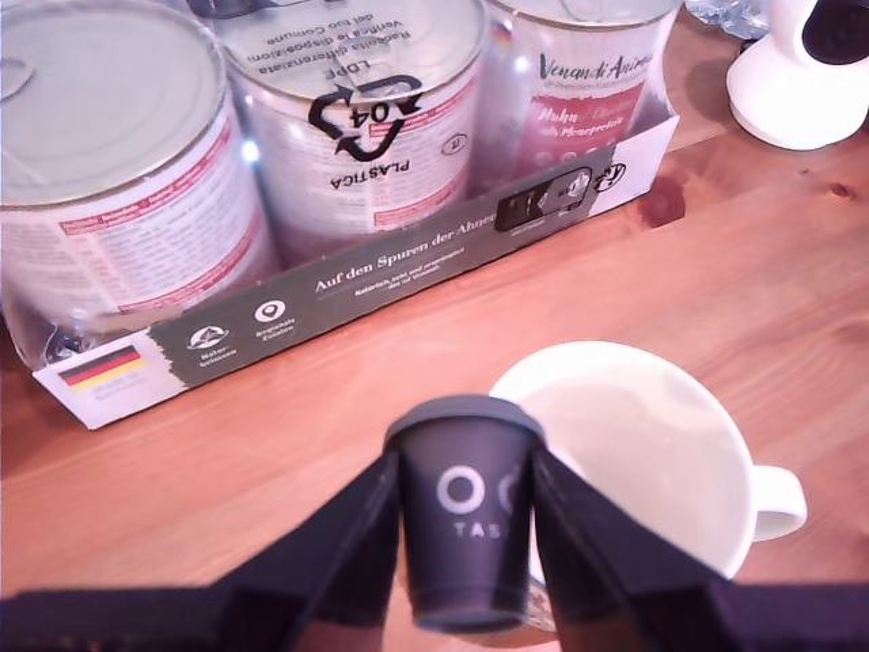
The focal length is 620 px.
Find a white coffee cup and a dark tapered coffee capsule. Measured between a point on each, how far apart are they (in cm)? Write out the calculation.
White coffee cup: at (634, 427), depth ≈ 21.7 cm
Dark tapered coffee capsule: at (463, 447), depth ≈ 11.8 cm
Offset in the image plane ≈ 6.6 cm
Depth offset = 21.7 - 11.8 = 9.9 cm
Straight-line distance = √(offset in the image plane² + depth offset²) = √(6.6² + 9.9²) = 11.9 cm
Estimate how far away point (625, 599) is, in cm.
7.6
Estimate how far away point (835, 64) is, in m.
0.334
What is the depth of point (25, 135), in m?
0.182
